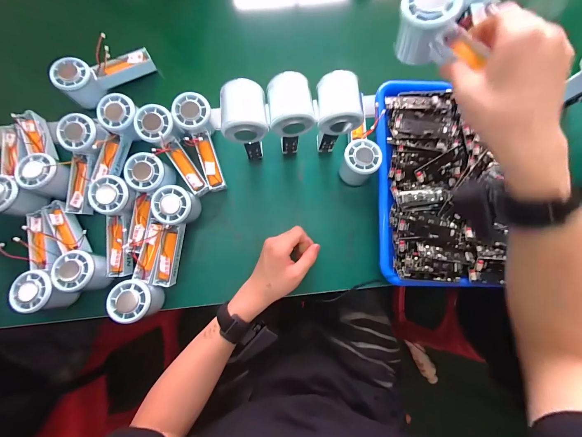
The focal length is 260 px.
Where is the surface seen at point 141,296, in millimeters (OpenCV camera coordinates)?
(-210, 110, 362)

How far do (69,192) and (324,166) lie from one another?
41.2 centimetres

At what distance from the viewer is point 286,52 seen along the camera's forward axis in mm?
1205

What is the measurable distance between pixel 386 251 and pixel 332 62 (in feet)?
3.86

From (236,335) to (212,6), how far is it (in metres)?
1.16

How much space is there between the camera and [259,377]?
406 mm

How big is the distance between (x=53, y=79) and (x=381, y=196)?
549mm

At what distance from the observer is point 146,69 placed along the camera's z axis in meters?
0.46

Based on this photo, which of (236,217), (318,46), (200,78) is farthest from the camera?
(318,46)

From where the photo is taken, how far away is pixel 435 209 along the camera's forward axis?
1.334 feet

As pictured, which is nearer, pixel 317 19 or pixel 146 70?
pixel 146 70

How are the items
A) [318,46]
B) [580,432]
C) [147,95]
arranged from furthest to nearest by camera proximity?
[318,46] → [147,95] → [580,432]

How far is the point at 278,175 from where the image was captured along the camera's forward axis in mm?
450

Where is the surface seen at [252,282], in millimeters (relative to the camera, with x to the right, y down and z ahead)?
(-57, 95, 383)

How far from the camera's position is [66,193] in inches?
16.14

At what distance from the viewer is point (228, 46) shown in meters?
1.08

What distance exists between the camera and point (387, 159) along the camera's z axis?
1.359 ft

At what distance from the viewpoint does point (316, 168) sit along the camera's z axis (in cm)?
45.4

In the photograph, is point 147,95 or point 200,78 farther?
point 200,78

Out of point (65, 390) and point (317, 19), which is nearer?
point (65, 390)

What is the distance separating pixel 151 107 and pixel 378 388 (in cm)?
57.7

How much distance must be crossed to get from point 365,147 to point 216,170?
23.9 cm

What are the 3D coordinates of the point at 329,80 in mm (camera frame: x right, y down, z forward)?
(49, -175, 326)
